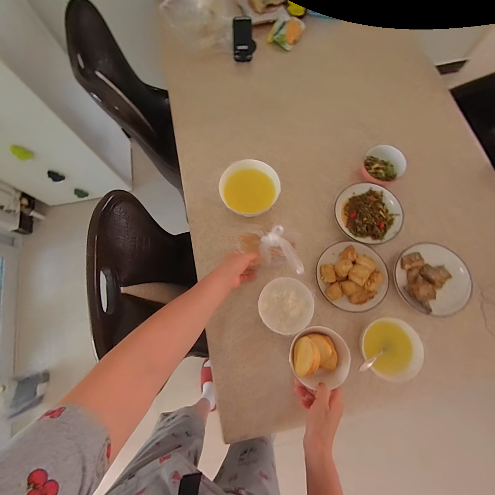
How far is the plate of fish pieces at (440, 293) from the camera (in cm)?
59.3
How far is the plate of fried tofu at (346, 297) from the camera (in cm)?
59.1
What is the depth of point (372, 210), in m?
0.63
